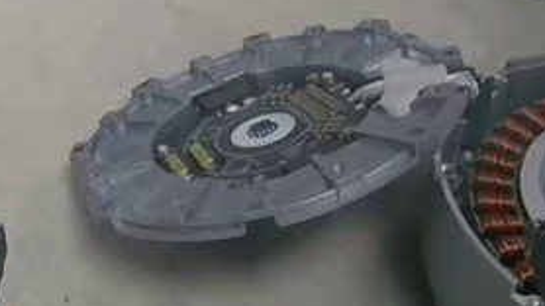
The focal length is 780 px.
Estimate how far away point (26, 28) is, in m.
0.249
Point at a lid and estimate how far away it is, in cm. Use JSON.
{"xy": [287, 128], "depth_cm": 17.4}
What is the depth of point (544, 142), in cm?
15.5
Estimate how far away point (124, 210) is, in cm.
15.7
